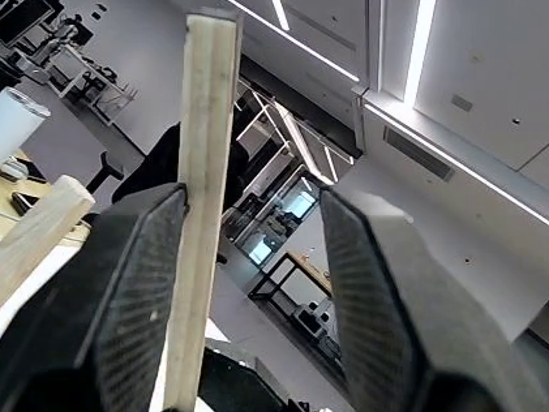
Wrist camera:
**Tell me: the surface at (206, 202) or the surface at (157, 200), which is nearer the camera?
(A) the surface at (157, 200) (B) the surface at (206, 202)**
(A) the surface at (157, 200)

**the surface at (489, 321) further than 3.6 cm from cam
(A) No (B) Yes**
(B) Yes

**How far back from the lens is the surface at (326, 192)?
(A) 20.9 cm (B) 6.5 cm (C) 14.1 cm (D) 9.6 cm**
(D) 9.6 cm

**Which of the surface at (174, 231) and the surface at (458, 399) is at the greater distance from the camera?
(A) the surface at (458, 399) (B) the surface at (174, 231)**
(B) the surface at (174, 231)

